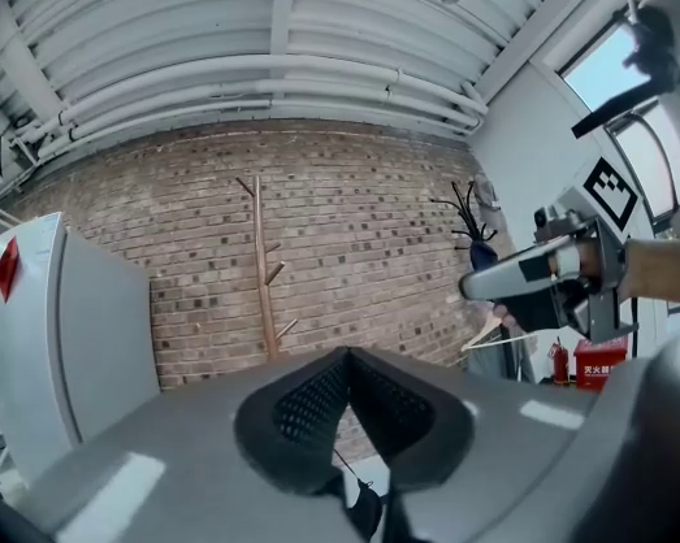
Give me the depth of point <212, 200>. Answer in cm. 91.9cm
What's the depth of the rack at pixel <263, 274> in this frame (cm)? 58.9cm
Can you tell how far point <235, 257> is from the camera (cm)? 89.6cm
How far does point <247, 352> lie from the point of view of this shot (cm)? 82.5cm
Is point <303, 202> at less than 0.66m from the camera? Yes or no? no
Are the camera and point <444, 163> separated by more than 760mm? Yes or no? yes
